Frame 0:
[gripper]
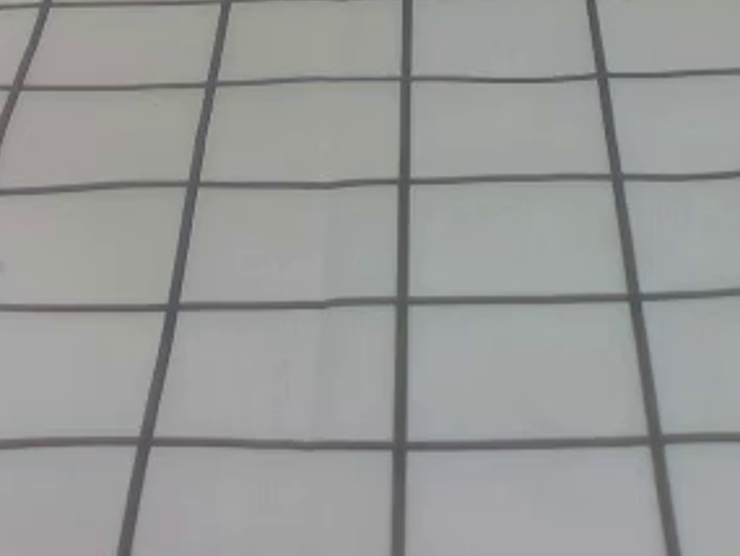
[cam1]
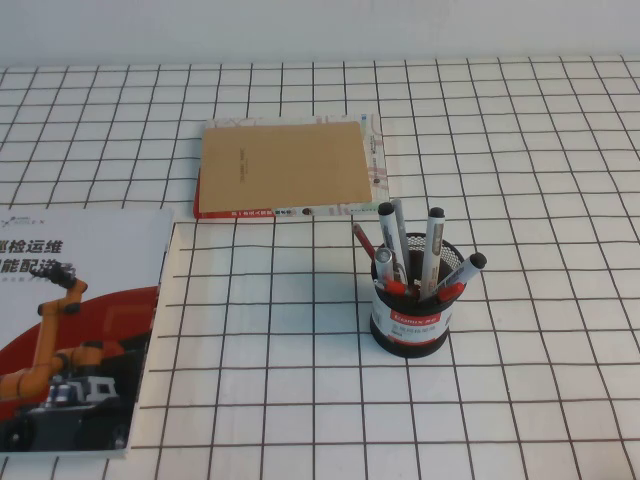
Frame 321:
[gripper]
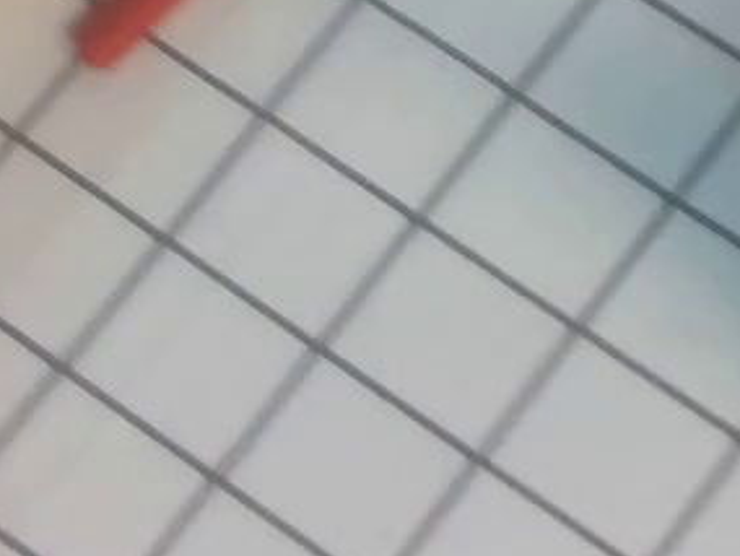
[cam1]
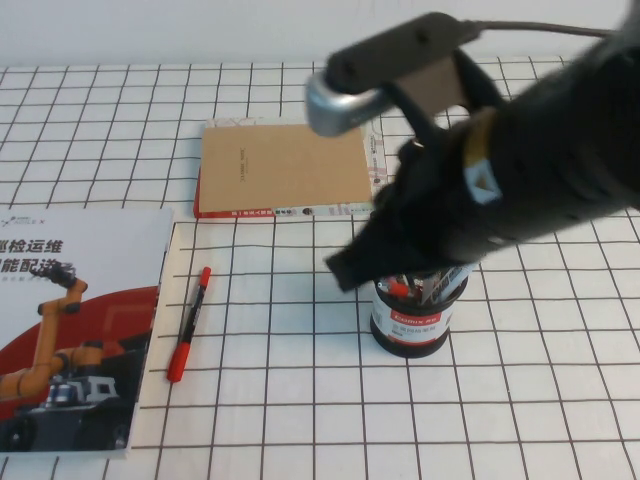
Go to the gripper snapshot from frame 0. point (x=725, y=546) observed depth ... 27.2 cm
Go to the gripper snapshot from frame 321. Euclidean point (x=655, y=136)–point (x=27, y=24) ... 16.2 cm
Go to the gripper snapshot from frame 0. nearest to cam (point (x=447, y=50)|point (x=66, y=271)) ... point (x=66, y=271)
